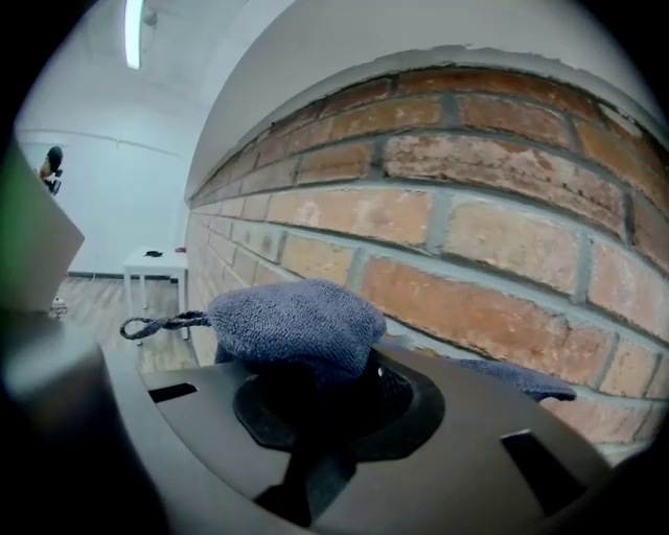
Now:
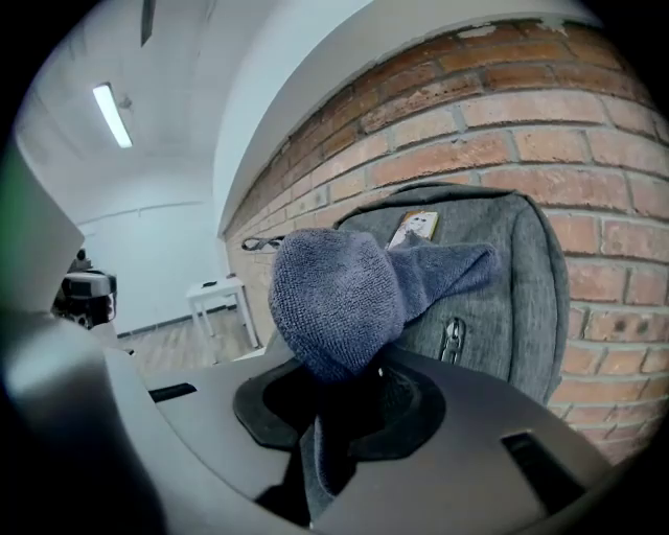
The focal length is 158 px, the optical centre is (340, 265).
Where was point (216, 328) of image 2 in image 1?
[152, 300]
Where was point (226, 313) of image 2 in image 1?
[166, 286]
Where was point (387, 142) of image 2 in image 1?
[428, 223]
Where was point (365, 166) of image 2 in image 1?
[358, 245]
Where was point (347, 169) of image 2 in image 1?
[324, 228]
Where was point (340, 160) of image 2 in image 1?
[318, 201]
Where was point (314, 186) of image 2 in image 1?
[268, 219]
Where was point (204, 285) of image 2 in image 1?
[147, 253]
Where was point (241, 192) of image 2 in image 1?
[206, 170]
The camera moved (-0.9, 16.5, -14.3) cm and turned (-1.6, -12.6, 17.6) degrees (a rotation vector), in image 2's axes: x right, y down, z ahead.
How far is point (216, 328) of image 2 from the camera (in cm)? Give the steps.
Match in image 1: (152, 300)
Lens distortion: too large to triangulate
Depth ≈ 197.4 cm
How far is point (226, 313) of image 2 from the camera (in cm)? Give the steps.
Match in image 1: (166, 286)
Lens distortion: too large to triangulate
Depth ≈ 246.7 cm
